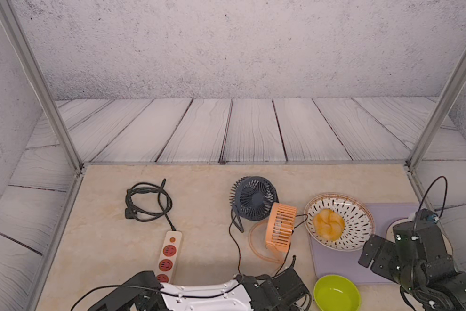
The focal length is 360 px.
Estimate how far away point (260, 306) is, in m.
0.609
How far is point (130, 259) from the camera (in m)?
1.006
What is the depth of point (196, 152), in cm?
124.2
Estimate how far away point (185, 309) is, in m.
0.499
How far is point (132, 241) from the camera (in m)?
1.046
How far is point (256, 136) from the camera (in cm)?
118.5
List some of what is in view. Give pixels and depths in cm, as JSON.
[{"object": "dark blue desk fan", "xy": [252, 198], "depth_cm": 101.9}]
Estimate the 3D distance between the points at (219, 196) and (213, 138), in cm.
20.0
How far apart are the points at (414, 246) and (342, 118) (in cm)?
66.7
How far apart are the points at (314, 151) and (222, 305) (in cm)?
80.2
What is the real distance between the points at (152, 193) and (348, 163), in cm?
68.8
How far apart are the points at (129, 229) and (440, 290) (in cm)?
81.9
